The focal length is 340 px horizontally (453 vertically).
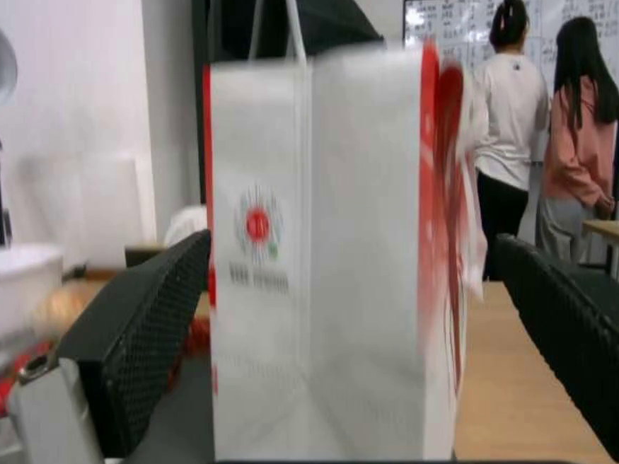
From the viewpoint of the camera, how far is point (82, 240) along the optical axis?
91.2 centimetres

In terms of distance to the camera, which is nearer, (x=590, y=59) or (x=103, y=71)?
(x=103, y=71)

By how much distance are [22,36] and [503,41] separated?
1.999 m

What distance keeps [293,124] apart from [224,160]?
0.219 feet

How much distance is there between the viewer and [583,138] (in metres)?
1.592

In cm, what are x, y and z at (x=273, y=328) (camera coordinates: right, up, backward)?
(-2.9, -5.9, -28.1)

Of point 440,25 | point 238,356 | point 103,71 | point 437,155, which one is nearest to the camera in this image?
point 437,155

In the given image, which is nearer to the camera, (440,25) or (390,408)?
(390,408)

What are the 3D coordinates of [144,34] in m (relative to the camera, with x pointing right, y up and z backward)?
(-0.391, 0.353, -0.820)

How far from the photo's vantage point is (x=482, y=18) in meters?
2.319

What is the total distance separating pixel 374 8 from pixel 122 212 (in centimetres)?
236.3

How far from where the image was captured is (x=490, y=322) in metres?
0.641

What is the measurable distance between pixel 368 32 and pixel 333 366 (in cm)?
136.1

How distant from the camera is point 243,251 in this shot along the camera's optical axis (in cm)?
28.5

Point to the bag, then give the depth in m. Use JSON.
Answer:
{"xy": [321, 254], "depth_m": 0.251}

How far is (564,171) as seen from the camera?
164.2cm

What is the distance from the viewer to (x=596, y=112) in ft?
5.166

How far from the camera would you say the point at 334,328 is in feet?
0.823
